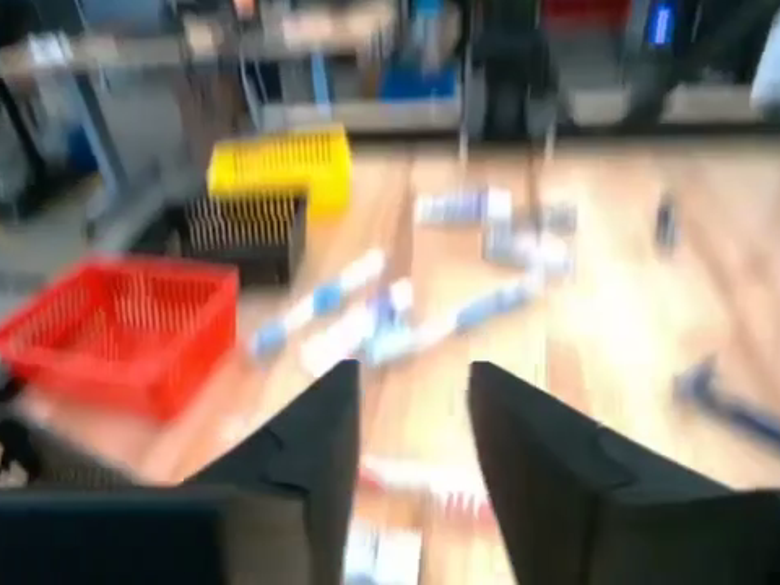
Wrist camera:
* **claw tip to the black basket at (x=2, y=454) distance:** 289 mm
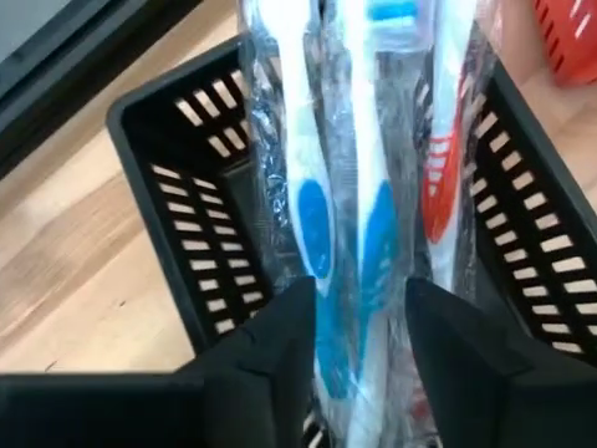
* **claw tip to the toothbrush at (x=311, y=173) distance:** 37 mm
